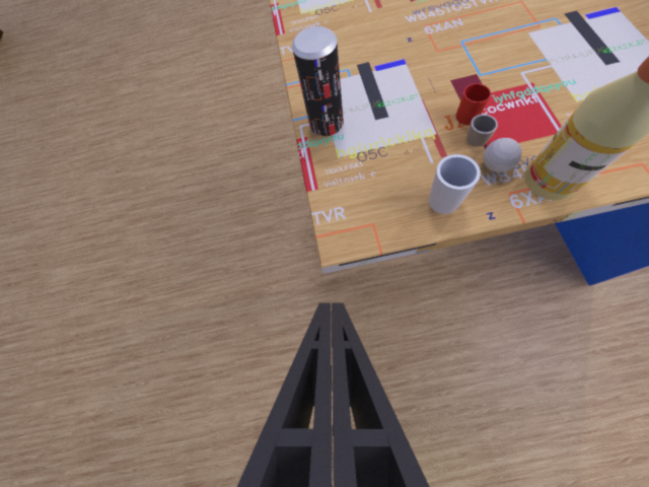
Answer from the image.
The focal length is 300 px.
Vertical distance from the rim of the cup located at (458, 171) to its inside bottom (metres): 0.06 m
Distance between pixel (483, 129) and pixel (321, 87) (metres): 0.23 m
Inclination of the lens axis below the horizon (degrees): 67 degrees
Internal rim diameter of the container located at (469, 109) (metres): 0.03 m
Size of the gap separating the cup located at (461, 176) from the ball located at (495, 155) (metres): 0.05 m
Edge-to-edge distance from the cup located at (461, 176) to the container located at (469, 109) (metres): 0.11 m
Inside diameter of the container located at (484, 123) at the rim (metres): 0.03 m
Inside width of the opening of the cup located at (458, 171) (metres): 0.04 m
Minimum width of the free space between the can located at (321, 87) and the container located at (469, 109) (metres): 0.17 m
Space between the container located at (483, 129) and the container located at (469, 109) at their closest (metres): 0.01 m
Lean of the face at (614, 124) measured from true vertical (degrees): 29 degrees
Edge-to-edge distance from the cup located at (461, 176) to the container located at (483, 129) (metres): 0.08 m
